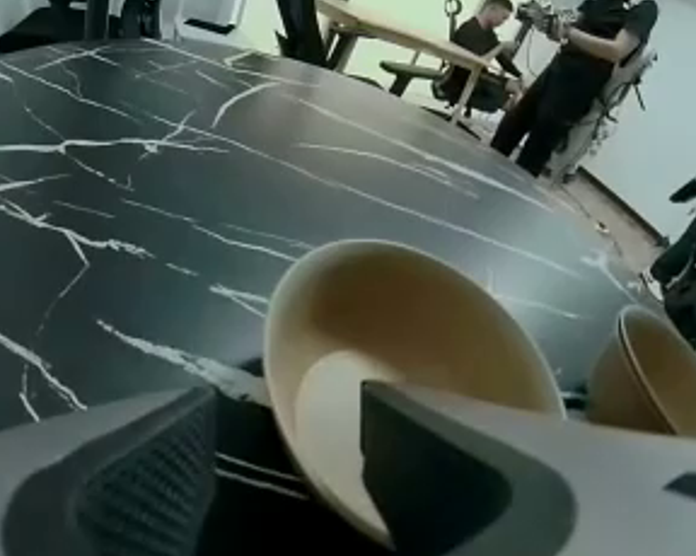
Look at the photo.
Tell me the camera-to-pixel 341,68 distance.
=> Roughly 1.675 meters
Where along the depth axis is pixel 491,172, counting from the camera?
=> Roughly 0.478 meters
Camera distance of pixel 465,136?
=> Roughly 0.561 meters
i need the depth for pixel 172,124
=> Roughly 0.245 meters
